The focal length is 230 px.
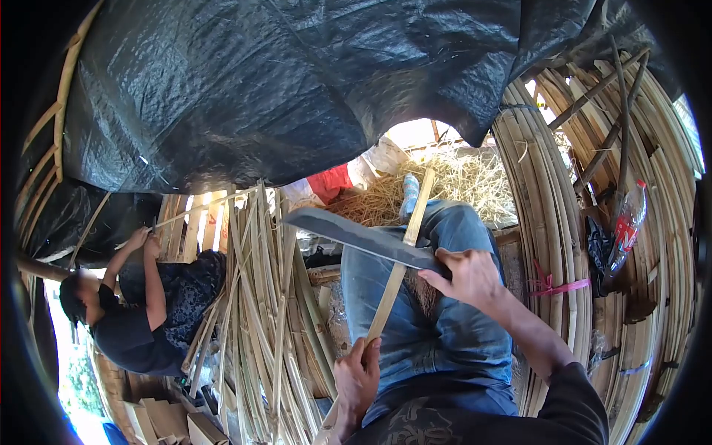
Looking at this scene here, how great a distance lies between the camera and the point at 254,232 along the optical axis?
78.5 centimetres

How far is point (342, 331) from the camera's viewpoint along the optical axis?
1.984 ft

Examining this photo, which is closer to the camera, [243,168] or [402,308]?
[402,308]

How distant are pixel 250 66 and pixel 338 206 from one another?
0.913 metres

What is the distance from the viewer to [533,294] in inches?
16.19

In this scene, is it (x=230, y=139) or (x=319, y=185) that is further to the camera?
(x=319, y=185)

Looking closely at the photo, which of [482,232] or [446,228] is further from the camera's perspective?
[446,228]

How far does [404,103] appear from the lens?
65.2cm

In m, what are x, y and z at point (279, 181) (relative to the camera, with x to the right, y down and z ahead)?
(-0.347, -0.204, 0.904)

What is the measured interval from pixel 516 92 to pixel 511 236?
44.8 cm

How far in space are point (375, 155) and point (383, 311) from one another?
830 mm

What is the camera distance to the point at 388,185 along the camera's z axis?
44.50 inches

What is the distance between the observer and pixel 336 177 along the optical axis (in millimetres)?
971

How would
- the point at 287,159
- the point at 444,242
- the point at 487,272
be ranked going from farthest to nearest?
the point at 287,159 → the point at 444,242 → the point at 487,272

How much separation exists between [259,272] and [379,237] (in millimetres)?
559

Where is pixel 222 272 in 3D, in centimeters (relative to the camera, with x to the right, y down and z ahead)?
(-59.0, 18.1, 82.1)

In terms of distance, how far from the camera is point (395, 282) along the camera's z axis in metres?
0.369

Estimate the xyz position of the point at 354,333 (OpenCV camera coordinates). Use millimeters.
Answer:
(-17, 240, 487)

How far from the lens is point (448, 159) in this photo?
1.056m

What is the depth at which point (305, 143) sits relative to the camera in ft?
2.222

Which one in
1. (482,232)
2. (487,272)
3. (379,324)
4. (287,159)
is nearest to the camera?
(487,272)

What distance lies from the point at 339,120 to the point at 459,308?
59.3cm

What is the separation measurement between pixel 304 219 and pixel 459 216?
0.377 metres
